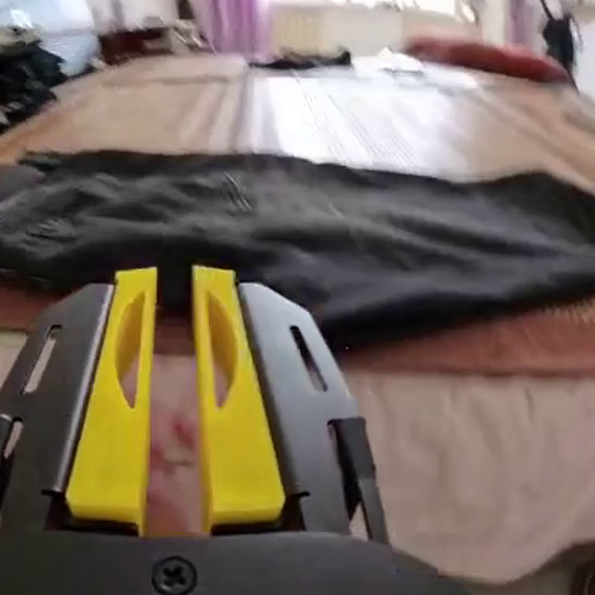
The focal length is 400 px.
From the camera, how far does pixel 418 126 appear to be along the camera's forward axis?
1162mm

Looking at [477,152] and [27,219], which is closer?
[27,219]

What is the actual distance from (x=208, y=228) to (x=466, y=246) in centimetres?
36.9

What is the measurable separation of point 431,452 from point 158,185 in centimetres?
52.6

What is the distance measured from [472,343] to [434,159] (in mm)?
616

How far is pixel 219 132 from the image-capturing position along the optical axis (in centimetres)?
98.7

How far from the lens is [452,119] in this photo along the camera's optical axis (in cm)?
127.1

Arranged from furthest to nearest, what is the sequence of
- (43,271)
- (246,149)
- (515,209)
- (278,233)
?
(246,149) > (515,209) > (278,233) > (43,271)

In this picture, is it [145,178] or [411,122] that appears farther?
[411,122]

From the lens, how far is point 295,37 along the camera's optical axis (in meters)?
5.19

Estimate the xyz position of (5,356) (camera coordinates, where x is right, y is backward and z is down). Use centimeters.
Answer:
(-31.6, -36.3, 7.2)

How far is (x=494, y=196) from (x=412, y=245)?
0.967 feet

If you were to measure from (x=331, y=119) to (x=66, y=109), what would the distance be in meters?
0.97

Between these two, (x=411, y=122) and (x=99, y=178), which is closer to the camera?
(x=99, y=178)

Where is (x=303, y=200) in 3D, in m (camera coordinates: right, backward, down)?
(0.013, -0.619, -0.147)

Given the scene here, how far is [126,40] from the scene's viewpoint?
2.90 metres

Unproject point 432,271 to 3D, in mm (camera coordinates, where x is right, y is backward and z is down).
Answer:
(175, -518, -32)

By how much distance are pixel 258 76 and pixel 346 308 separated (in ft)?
5.56

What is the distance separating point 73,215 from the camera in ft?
1.66

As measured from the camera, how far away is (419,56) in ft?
7.55

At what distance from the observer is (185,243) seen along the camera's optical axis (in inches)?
18.54

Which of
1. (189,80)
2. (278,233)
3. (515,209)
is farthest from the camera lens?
(189,80)

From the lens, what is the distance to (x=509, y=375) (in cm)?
41.0
